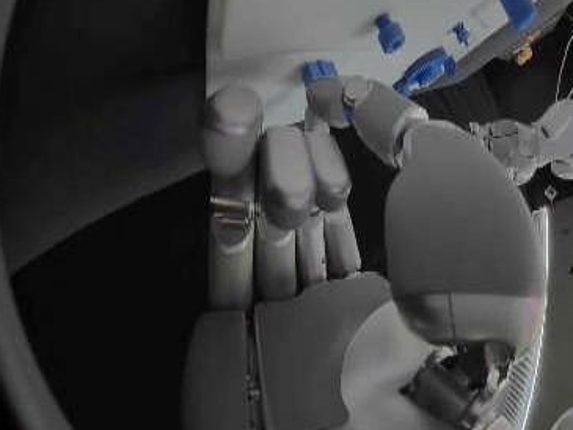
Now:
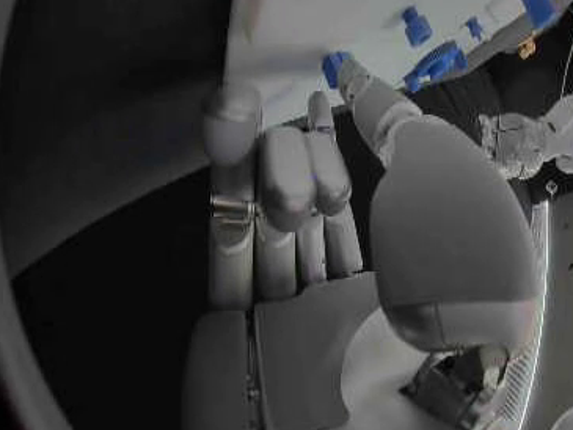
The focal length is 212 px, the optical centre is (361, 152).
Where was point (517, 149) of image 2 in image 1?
[510, 156]
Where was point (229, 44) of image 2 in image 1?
[208, 55]
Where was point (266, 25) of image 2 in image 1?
[233, 38]
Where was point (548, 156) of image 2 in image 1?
[542, 161]
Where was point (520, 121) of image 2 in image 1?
[513, 127]
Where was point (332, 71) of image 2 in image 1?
[311, 79]
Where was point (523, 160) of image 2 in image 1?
[516, 167]
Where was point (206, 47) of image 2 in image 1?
[187, 58]
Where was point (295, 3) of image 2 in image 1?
[259, 16]
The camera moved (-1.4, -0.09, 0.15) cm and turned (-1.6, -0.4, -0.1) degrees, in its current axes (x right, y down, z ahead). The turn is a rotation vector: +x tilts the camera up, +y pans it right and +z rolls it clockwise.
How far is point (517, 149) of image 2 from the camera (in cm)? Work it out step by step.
In image 1: (510, 156)
Lens distortion: too large to triangulate
Estimated depth ≈ 34.3 cm
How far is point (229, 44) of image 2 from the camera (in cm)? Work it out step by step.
In image 1: (208, 55)
Lens distortion: too large to triangulate
Estimated depth ≈ 8.1 cm
